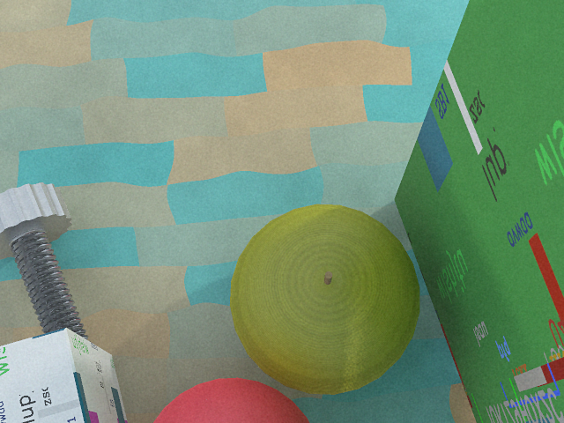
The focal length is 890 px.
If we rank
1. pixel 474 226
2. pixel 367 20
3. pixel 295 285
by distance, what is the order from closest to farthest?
pixel 474 226, pixel 295 285, pixel 367 20

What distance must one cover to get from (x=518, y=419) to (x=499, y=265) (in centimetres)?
6.2

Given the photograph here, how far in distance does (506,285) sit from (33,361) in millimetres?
152

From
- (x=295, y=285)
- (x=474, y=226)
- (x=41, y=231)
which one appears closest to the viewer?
(x=474, y=226)

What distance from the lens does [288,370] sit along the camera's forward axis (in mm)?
316

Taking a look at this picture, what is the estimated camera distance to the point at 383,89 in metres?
0.398

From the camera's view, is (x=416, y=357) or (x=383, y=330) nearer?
(x=383, y=330)

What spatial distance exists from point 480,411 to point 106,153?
0.626 ft

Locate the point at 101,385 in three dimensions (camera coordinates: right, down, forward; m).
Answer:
(-0.066, 0.064, 0.327)

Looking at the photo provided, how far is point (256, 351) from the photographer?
1.054 feet

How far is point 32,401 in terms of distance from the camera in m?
0.286

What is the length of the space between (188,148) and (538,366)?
193 millimetres

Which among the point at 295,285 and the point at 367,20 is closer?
the point at 295,285

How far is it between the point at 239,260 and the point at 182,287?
0.049 meters

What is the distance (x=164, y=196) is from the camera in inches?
15.20

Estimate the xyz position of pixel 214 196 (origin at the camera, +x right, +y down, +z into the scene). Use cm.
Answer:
(-2.9, -0.7, 38.6)

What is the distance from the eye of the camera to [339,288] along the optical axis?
307 mm

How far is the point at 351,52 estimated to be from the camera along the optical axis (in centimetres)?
40.4

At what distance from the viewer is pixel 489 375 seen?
0.314 metres

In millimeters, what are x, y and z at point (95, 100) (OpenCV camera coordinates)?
(-83, -49, 399)

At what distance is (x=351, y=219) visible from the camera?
0.323 m

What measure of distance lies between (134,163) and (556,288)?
0.219 metres
